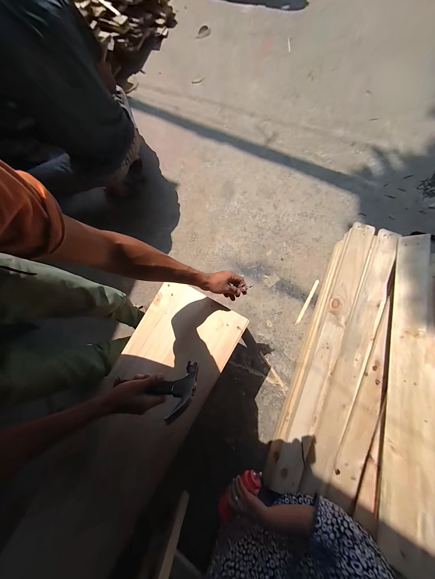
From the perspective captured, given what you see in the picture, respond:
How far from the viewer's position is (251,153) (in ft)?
4.16

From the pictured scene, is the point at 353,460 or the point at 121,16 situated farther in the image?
the point at 121,16

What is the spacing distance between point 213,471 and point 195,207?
1.38 meters

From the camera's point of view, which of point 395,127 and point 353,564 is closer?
point 353,564

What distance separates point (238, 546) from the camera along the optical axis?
2.286 ft

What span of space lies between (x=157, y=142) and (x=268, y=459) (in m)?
1.87

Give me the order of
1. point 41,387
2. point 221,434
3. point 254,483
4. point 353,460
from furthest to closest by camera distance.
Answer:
point 221,434 → point 353,460 → point 254,483 → point 41,387

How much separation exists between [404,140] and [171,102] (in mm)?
1546

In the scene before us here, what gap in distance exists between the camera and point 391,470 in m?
0.75

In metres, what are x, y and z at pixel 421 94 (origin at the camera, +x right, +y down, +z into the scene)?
(1.326, -1.268, 1.298)

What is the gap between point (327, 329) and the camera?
0.88 meters

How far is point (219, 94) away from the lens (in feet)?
4.53

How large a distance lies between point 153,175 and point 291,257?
985mm

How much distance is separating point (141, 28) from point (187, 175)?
3.783ft

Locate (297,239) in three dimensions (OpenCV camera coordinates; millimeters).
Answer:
(457, -286, 1138)

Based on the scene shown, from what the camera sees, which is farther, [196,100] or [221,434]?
[196,100]

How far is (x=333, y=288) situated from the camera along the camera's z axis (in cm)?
91.7

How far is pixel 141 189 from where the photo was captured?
4.053 feet

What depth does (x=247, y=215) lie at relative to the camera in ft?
3.87

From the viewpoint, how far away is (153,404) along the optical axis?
1.404ft

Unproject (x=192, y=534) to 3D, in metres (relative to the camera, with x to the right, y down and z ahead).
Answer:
(-0.102, 1.007, 0.821)

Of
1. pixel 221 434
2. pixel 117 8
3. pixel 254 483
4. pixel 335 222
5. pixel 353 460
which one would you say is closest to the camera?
pixel 254 483

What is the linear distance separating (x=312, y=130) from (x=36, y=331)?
1.93 metres
